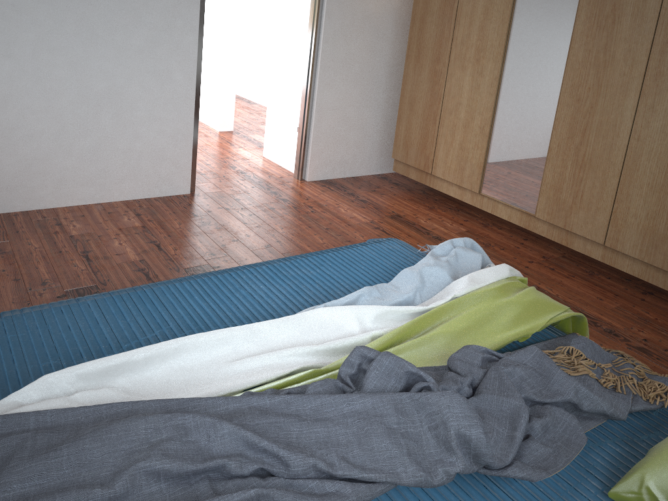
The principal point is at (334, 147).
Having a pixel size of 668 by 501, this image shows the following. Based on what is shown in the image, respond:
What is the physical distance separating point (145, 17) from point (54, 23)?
496 millimetres

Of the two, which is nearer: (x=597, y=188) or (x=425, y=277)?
(x=425, y=277)

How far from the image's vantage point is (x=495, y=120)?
3.65 m

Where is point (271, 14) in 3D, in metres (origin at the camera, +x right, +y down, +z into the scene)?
(-0.77, -1.64, 7.00)

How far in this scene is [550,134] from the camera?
3335 mm

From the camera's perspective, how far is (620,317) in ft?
9.15

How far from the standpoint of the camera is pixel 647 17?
284 centimetres

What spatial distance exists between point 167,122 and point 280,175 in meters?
1.12

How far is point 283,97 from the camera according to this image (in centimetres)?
461

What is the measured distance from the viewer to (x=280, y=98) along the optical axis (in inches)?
183

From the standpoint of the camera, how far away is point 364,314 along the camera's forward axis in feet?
5.93

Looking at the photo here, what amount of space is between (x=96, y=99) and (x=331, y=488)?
2786mm

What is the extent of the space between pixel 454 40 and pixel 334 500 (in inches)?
128

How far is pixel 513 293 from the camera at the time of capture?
2.05 m

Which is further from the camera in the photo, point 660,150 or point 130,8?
point 130,8

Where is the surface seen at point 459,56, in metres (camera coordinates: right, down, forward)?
(0.85, -0.61, 3.84)

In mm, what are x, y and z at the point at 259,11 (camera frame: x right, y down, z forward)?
(-952, -1730, 7252)

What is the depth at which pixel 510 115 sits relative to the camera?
11.7ft

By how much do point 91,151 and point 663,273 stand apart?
3.20 m

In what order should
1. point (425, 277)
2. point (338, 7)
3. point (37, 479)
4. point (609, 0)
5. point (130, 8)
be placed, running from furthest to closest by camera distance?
point (338, 7), point (130, 8), point (609, 0), point (425, 277), point (37, 479)

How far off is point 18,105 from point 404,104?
2.55 m

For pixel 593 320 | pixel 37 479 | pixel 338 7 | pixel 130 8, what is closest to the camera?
pixel 37 479
